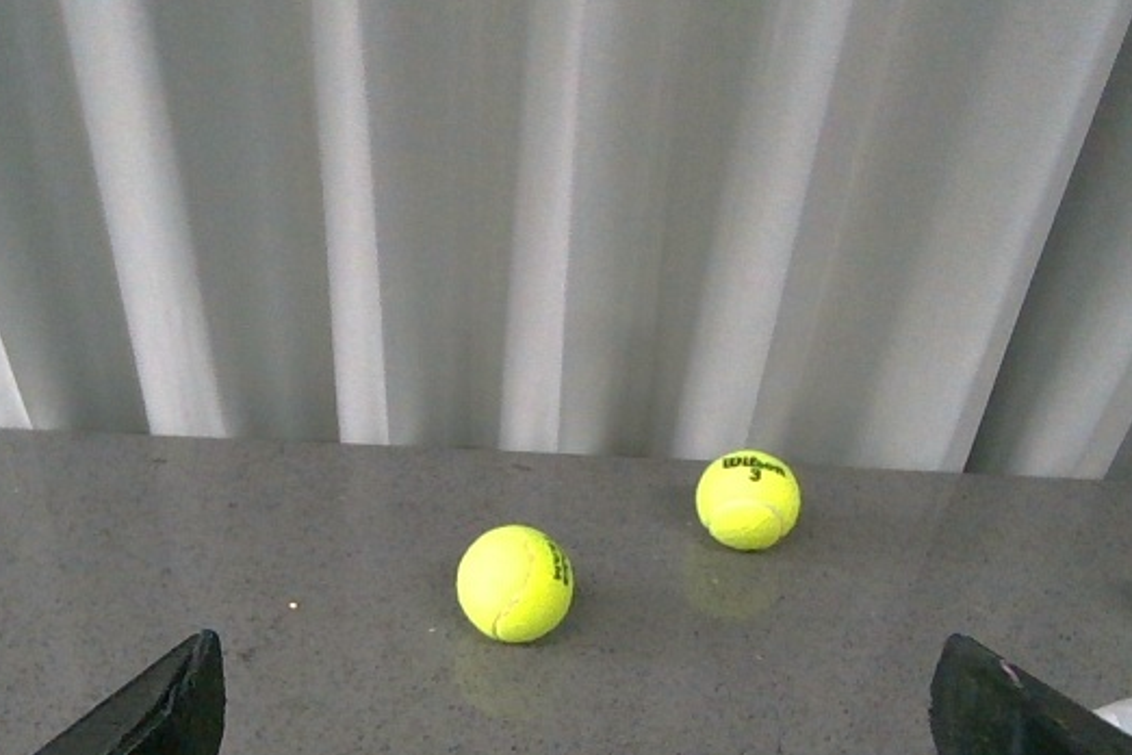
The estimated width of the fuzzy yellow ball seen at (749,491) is 0.07 m.
